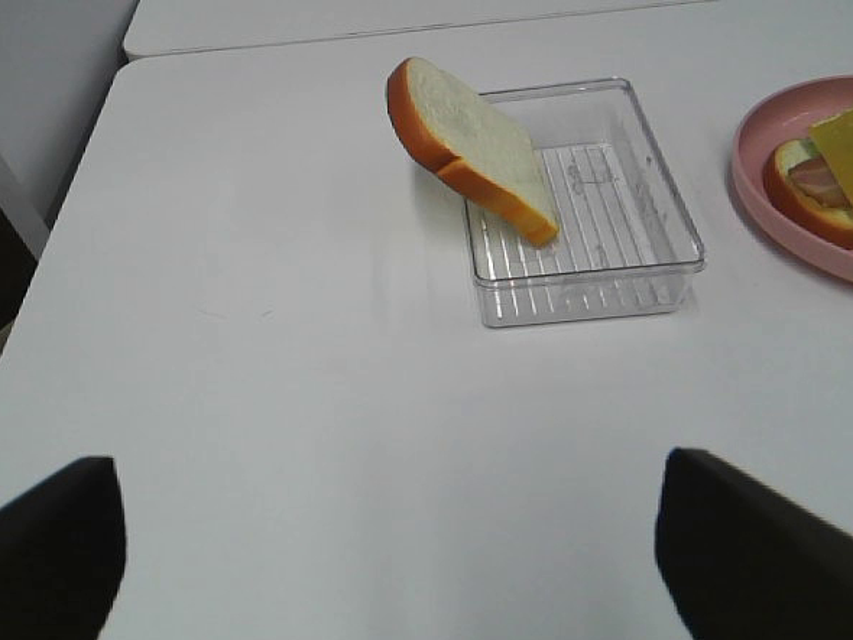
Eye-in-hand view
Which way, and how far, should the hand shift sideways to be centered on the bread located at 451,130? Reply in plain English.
To line the gripper up with the bread located at 451,130, it needs to move 4.4 centimetres right.

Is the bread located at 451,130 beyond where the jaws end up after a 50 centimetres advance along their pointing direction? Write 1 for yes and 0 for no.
0

